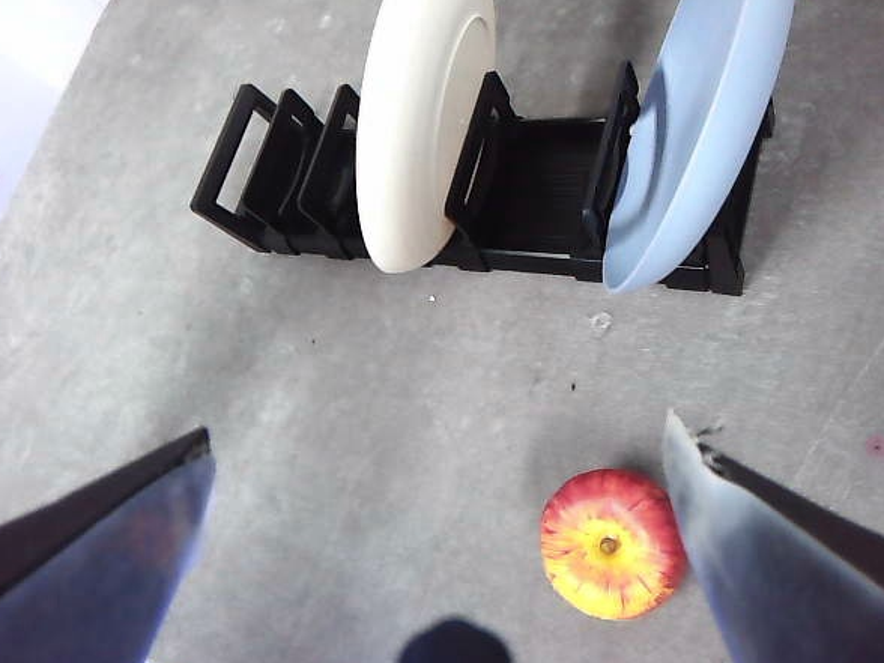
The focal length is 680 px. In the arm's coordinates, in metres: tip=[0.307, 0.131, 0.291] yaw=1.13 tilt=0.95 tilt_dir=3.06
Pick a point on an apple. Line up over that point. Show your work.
Apple: at (609, 546)
Going straight down, the gripper lands at: (651, 584)
Offset right in the picture ≈ -0.016 m
Offset up in the picture ≈ 0.016 m
Picture right, in the arm's axes = (cos(yaw), sin(yaw)) = (cos(1.13), sin(1.13)) = (0.427, 0.904)
Picture up, in the arm's axes = (-sin(yaw), cos(yaw)) = (-0.904, 0.427)
Move = offset right × picture right + offset up × picture up = -0.016 × (0.427, 0.904) + 0.016 × (-0.904, 0.427) = (-0.021, -0.008) m
Goal = tip + move = (0.307, 0.131) + (-0.021, -0.008) = (0.286, 0.123) m
Length of the move = √((-0.021)² + (-0.008)²) = 0.022 m
Lined up to begin with (within 0.02 m)? 0.022 ≥ 0.02, so no
